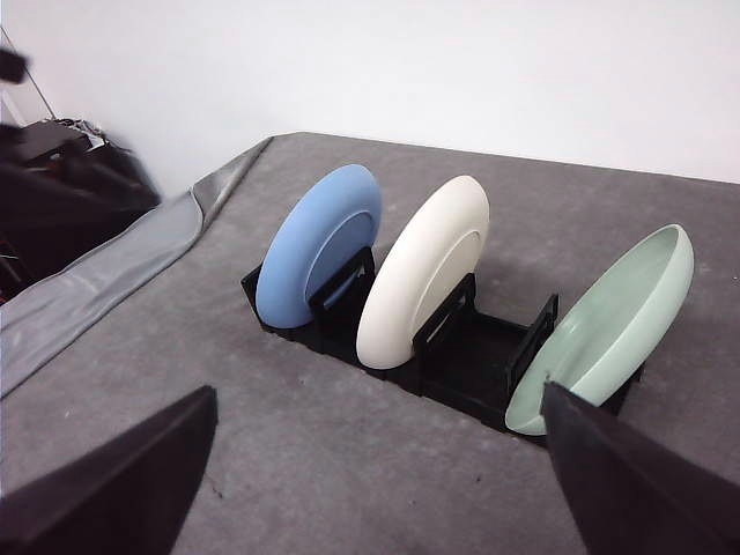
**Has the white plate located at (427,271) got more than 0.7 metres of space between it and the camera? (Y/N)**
N

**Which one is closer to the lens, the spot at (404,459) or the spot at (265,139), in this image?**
the spot at (404,459)

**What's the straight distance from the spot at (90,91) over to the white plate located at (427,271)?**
1.617 metres

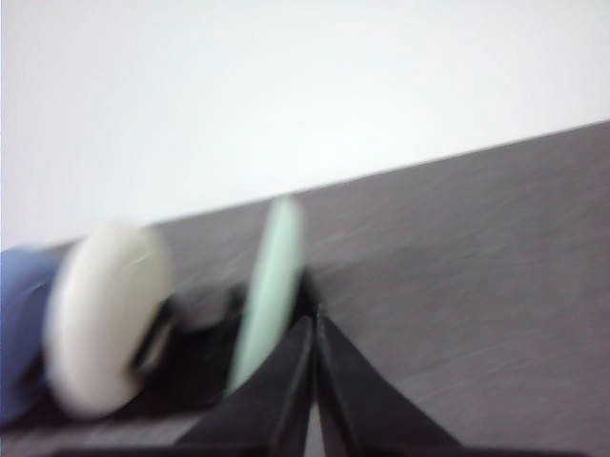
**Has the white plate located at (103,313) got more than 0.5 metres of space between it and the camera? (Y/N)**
N

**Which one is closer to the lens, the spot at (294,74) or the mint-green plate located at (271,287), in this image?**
the mint-green plate located at (271,287)

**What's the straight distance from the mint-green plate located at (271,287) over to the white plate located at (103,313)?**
0.170 metres

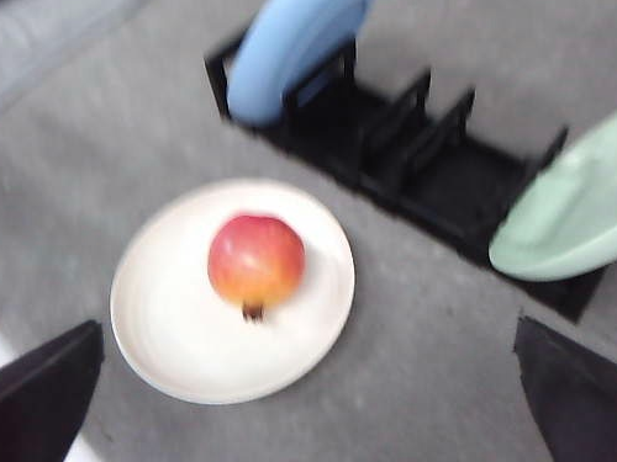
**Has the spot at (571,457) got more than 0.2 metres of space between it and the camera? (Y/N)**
N

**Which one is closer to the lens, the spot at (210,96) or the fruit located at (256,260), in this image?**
the fruit located at (256,260)

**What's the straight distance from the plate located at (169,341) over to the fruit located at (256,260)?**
0.107 metres

